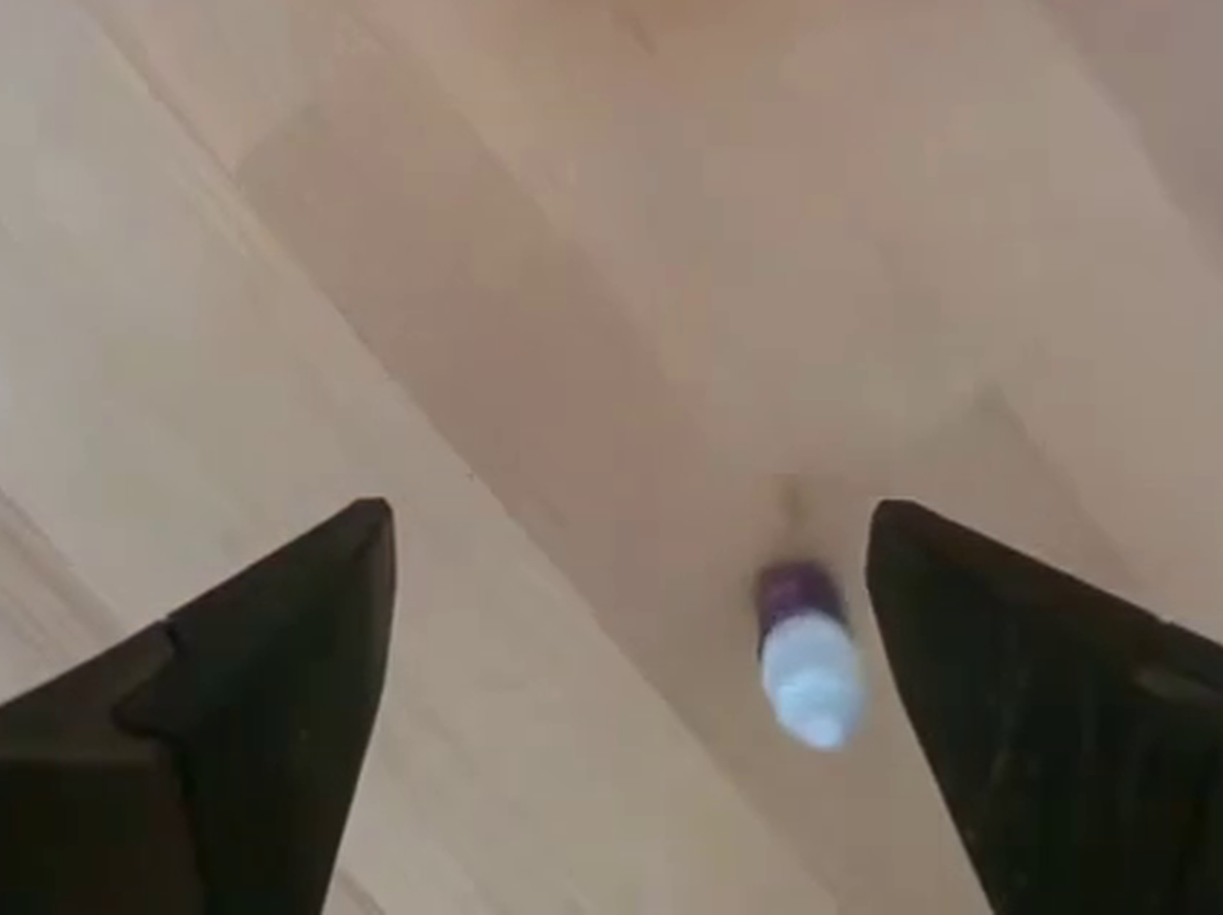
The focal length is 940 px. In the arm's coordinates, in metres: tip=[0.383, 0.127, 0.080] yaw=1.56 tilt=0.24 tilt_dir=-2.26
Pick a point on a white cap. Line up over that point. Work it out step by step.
White cap: at (806, 660)
Spot straight below the gripper: (699, 395)
Error right in the image ~ 0.021 m
Error up in the image ~ -0.042 m
Image right, in the arm's axes = (cos(yaw), sin(yaw)) = (cos(1.56), sin(1.56)) = (0.011, 1.000)
Image up, in the arm's axes = (-sin(yaw), cos(yaw)) = (-1.000, 0.011)
Move = error right * image right + error up * image up = 0.021 * (0.011, 1.000) + (-0.042) * (-1.000, 0.011) = (0.042, 0.021) m
Goal = tip + move = (0.383, 0.127) + (0.042, 0.021) = (0.425, 0.148) m
Distance to move = sqrt(0.042**2 + 0.021**2) = 0.047 m
Lined up already (within 0.02 m)? 0.047 >= 0.02, so no
